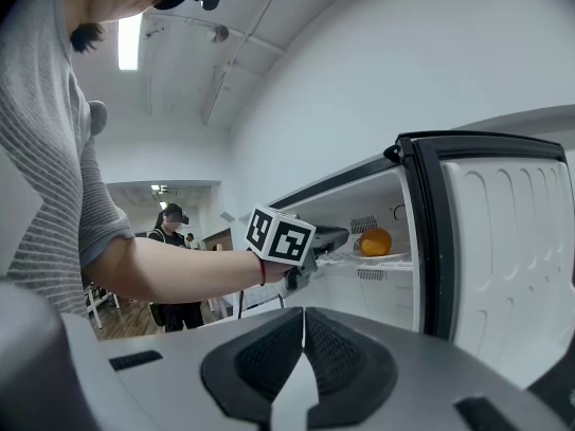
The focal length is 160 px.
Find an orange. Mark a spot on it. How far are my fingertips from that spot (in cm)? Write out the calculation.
Where the fingertips would meet: at (291, 305), depth: about 10.7 cm
Orange: at (376, 240), depth: about 31.7 cm
Ahead = object depth - fingertip depth = 31.7 - 10.7 = 21.0 cm
Right of the fingertips: about 16.3 cm
Down from the fingertips: about -3.1 cm
Straight-line distance = sqrt(ahead^2 + right^2 + down^2) = sqrt(21.0^2 + 16.3^2 + (-3.1)^2) = 26.8 cm
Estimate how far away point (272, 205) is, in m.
0.47
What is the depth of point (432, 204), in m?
0.14
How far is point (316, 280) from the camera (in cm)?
55.3
